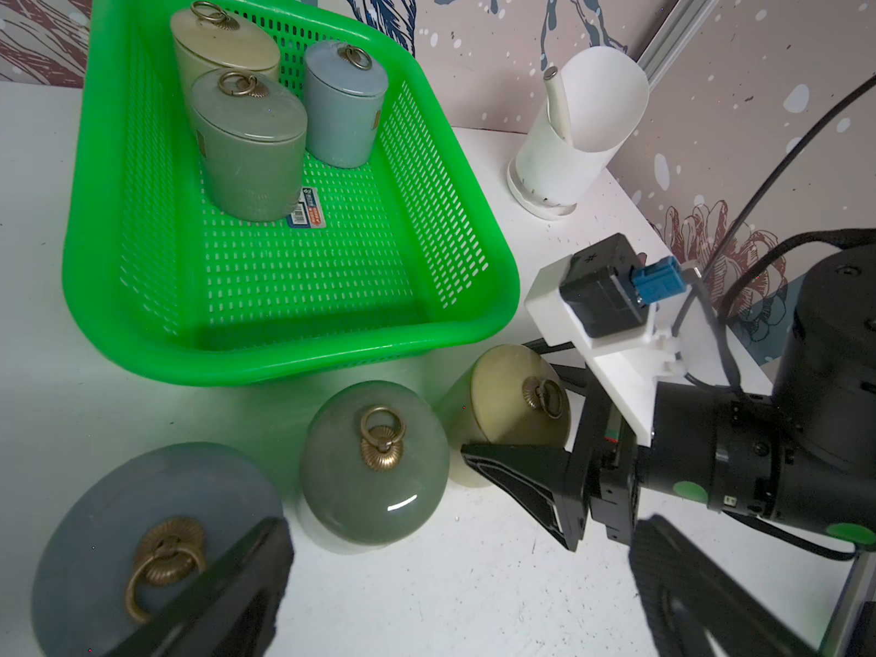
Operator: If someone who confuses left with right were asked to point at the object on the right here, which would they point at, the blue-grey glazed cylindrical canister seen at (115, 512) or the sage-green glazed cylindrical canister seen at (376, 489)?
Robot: The blue-grey glazed cylindrical canister
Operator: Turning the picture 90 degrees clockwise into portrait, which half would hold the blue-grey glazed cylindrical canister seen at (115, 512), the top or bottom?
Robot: Top
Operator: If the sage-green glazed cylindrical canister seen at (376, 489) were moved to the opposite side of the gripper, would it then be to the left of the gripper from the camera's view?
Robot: No
